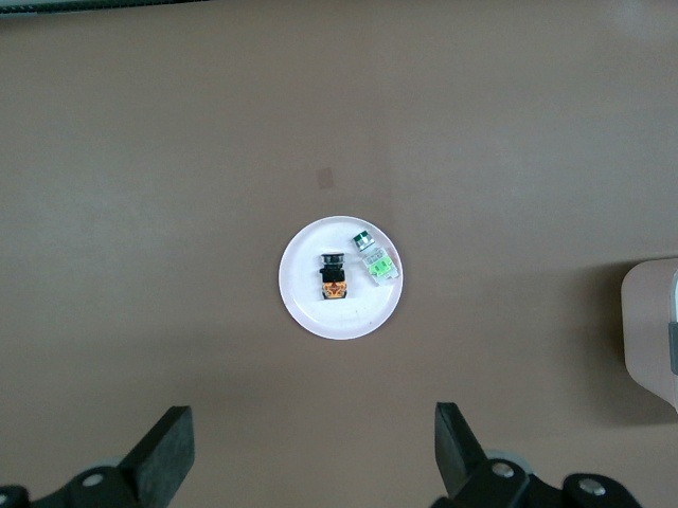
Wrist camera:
Side to side, the width of the white plate is about 7.3 inches.
The switch is at a depth of 23.7 inches.
The range from the camera to the white plate is 24.8 inches.
The vector from the switch at (336, 278) to the white plate at (341, 316) has a length of 2.6 inches.
